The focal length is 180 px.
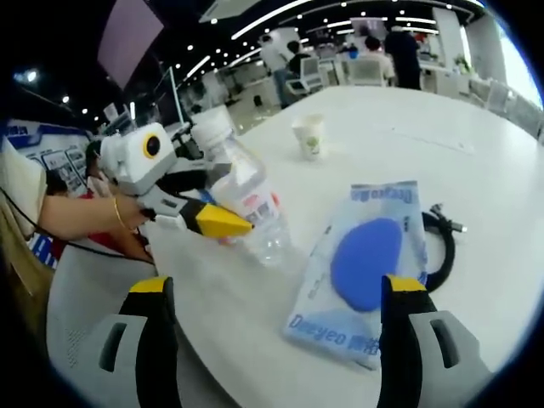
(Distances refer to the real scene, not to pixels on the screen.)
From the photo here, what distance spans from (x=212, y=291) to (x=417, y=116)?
672 millimetres

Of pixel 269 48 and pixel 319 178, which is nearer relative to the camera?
pixel 319 178

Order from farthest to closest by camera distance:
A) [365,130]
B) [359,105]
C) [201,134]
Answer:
1. [359,105]
2. [365,130]
3. [201,134]

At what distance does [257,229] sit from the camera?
0.544 feet

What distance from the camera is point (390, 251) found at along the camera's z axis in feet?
0.519

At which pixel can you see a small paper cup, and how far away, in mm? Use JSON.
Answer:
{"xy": [309, 136], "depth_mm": 331}

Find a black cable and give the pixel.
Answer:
(450, 249)

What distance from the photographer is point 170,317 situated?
0.216 feet

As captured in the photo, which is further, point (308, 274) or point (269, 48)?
point (269, 48)

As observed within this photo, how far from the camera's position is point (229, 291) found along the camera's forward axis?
0.699ft

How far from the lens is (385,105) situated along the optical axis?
1.618ft

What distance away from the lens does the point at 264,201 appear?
15.4 cm

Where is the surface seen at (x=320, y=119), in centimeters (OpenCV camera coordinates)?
(9.1, -16.4, 33.0)

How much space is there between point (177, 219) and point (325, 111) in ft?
2.027

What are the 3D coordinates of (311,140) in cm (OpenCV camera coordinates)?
(7.0, -11.8, 33.7)

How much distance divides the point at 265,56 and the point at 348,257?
12.187 feet

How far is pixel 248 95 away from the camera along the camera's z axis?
4355mm

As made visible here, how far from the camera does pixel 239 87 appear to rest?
421.7 centimetres

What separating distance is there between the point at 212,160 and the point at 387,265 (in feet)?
0.629
